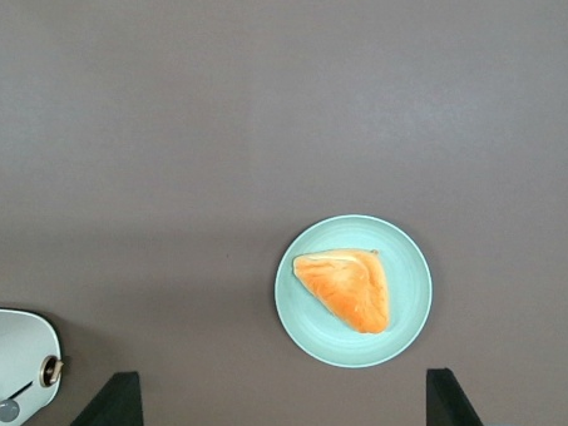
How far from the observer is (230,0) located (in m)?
0.62

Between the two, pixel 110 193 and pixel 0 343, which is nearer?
pixel 0 343

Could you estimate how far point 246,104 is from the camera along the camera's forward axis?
0.63 m

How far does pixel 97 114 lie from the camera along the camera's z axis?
64.6 cm

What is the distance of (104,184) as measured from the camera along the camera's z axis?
0.65 metres

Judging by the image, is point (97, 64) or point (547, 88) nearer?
point (547, 88)

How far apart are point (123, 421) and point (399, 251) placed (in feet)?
1.73

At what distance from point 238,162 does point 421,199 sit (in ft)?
0.80

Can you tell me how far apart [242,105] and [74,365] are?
1.379ft

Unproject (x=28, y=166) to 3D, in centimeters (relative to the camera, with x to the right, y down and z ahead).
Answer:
(-33.8, -6.3, 66.1)

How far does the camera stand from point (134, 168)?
649 mm

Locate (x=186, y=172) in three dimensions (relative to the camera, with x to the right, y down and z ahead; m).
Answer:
(-0.127, -0.054, 0.643)

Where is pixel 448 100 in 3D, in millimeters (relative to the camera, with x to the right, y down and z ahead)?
(212, -145, 606)

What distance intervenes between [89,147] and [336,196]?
331 millimetres

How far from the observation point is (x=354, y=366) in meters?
0.63

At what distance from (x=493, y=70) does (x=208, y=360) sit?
536 mm

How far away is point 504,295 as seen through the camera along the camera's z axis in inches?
24.59

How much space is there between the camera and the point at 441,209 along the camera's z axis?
620 millimetres

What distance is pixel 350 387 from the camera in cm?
65.4

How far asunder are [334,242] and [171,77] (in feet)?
0.99
